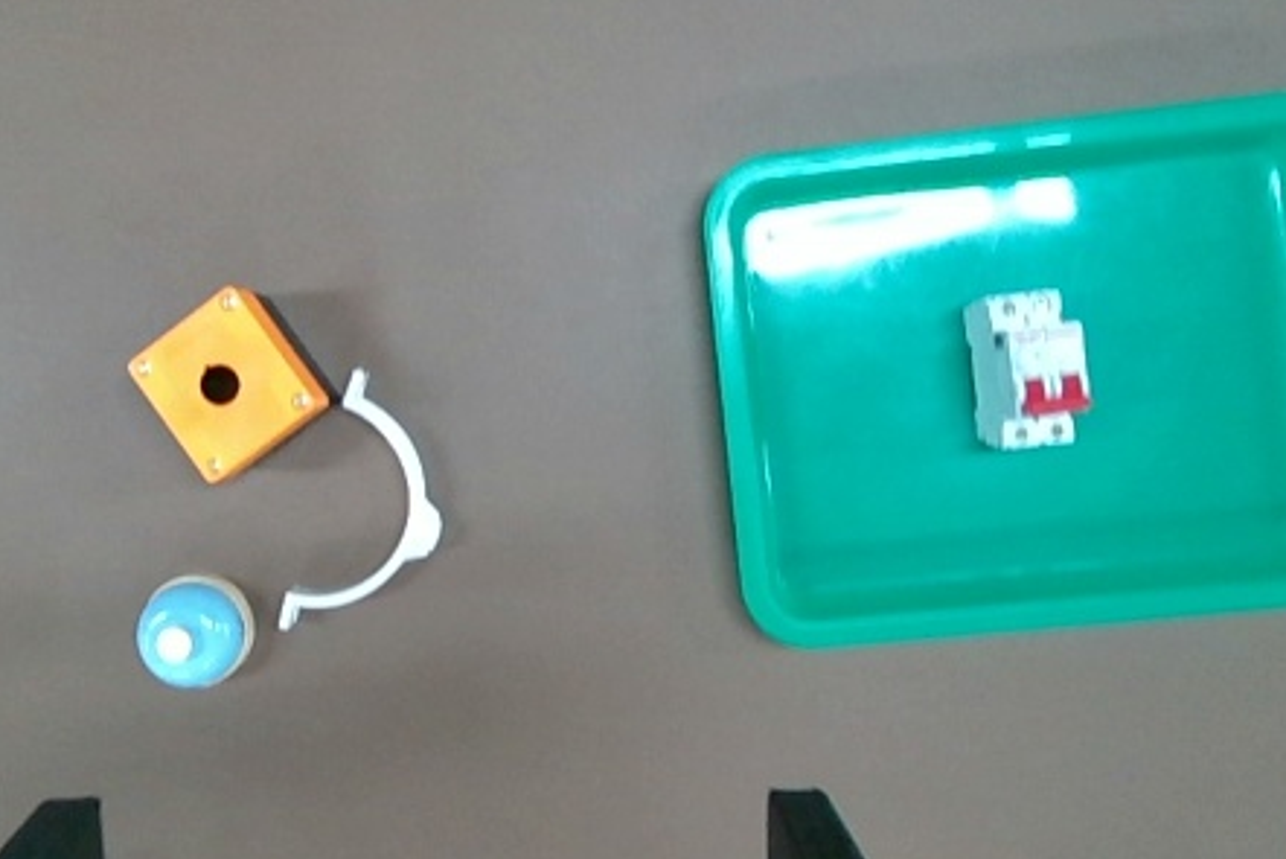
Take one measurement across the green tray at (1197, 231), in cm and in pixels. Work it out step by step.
True size: about 26.3 cm
Opposite edges: (1025, 125), (1074, 623)
Apparent size = sqrt((1074 - 1025)^2 + (623 - 125)^2) = 500 px
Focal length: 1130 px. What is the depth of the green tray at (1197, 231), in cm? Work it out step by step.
Distance from the camera = focal length * true size / apparent size = 1130 * 26.3 / 500 = 59.4 cm
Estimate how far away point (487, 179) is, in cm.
63.2
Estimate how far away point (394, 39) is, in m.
0.634
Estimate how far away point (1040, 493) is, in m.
0.610
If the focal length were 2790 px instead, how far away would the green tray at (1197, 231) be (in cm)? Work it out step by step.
Distance from the camera = focal length * true size / apparent size = 2790 * 26.3 / 500 = 146.8 cm
